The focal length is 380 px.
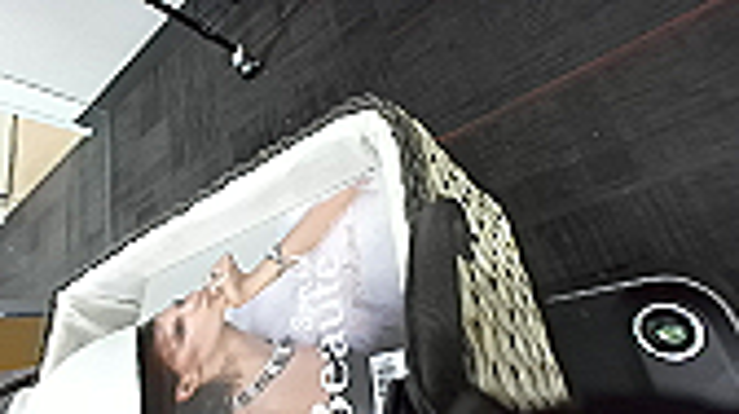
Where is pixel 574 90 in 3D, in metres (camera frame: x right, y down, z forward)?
(0.405, -0.226, 0.719)

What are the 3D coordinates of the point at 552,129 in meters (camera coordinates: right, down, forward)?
(0.368, -0.153, 0.729)

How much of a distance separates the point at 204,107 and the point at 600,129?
126.6cm

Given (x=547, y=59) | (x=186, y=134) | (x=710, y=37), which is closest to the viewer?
(x=710, y=37)

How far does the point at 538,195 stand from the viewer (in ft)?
2.376

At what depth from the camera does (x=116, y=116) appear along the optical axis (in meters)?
1.846

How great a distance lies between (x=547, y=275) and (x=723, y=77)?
0.413 meters

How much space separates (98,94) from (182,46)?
518 mm

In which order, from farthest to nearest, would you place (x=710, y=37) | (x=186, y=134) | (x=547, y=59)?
(x=186, y=134), (x=547, y=59), (x=710, y=37)

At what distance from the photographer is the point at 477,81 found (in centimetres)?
83.1

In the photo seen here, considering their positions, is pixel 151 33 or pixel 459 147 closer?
pixel 459 147

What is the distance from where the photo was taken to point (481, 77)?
82.8 cm

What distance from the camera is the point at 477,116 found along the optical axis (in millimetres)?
818

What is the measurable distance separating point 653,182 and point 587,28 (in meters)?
0.318

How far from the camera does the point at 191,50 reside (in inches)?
60.65

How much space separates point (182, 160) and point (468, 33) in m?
1.103

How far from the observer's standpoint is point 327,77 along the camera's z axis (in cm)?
108.5

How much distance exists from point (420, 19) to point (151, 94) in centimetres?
128.8

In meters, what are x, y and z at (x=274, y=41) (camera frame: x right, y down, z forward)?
(-0.273, -0.547, 1.243)

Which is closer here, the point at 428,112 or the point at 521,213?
the point at 521,213

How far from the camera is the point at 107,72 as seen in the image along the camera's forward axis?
167.1 cm

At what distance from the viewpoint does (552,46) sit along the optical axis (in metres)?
0.754

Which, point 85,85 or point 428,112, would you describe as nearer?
point 428,112
